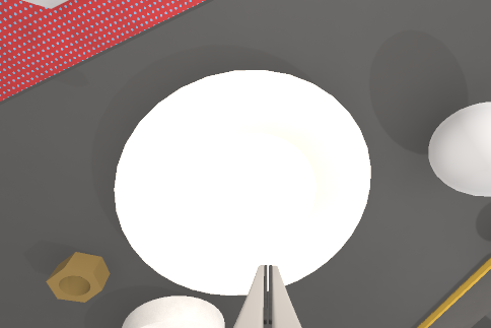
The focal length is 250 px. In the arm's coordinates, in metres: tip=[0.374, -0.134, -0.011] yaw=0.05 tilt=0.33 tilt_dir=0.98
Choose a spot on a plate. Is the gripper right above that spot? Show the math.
Plate: pixel (241, 181)
Going straight down, the gripper lands at: (246, 187)
Gap right in the image: about -0.004 m
Gap up in the image: about 0.005 m
Image right, in the arm's axes = (cos(yaw), sin(yaw)) = (cos(0.05), sin(0.05)) = (0.999, 0.050)
Image up, in the arm's axes = (-sin(yaw), cos(yaw)) = (-0.050, 0.999)
Move = gap right * image right + gap up * image up = -0.004 * (0.999, 0.050) + 0.005 * (-0.050, 0.999) = (-0.004, 0.005) m
Goal = tip + move = (0.374, -0.134) + (-0.004, 0.005) = (0.370, -0.129) m
Length of the move = sqrt((-0.004)^2 + 0.005^2) = 0.006 m
Lined up (within 0.02 m)? 0.006 < 0.02, so yes
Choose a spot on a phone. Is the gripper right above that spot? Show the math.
Phone: pixel (468, 304)
Going straight down, the gripper lands at: (246, 187)
Gap right in the image: about 0.268 m
Gap up in the image: about -0.191 m
Image right, in the arm's axes = (cos(yaw), sin(yaw)) = (cos(0.05), sin(0.05)) = (0.999, 0.050)
Image up, in the arm's axes = (-sin(yaw), cos(yaw)) = (-0.050, 0.999)
Move = gap right * image right + gap up * image up = 0.268 * (0.999, 0.050) + (-0.191) * (-0.050, 0.999) = (0.277, -0.177) m
Goal = tip + move = (0.374, -0.134) + (0.277, -0.177) = (0.651, -0.311) m
Length of the move = sqrt(0.277^2 + (-0.177)^2) = 0.329 m
Lined up (within 0.02 m)? 0.329 >= 0.02, so no
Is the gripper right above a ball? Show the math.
Ball: pixel (479, 149)
Going straight down, the gripper lands at: (246, 187)
Gap right in the image: about 0.140 m
Gap up in the image: about 0.036 m
Image right, in the arm's axes = (cos(yaw), sin(yaw)) = (cos(0.05), sin(0.05)) = (0.999, 0.050)
Image up, in the arm's axes = (-sin(yaw), cos(yaw)) = (-0.050, 0.999)
Move = gap right * image right + gap up * image up = 0.140 * (0.999, 0.050) + 0.036 * (-0.050, 0.999) = (0.138, 0.043) m
Goal = tip + move = (0.374, -0.134) + (0.138, 0.043) = (0.512, -0.091) m
Length of the move = sqrt(0.138^2 + 0.043^2) = 0.145 m
Lined up (within 0.02 m)? 0.145 >= 0.02, so no
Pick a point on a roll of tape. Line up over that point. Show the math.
Roll of tape: pixel (170, 318)
Going straight down, the gripper lands at: (246, 187)
Gap right in the image: about -0.072 m
Gap up in the image: about -0.109 m
Image right, in the arm's axes = (cos(yaw), sin(yaw)) = (cos(0.05), sin(0.05)) = (0.999, 0.050)
Image up, in the arm's axes = (-sin(yaw), cos(yaw)) = (-0.050, 0.999)
Move = gap right * image right + gap up * image up = -0.072 * (0.999, 0.050) + (-0.109) * (-0.050, 0.999) = (-0.066, -0.112) m
Goal = tip + move = (0.374, -0.134) + (-0.066, -0.112) = (0.308, -0.246) m
Length of the move = sqrt((-0.066)^2 + (-0.112)^2) = 0.130 m
Already lined up (within 0.02 m)? 0.130 >= 0.02, so no
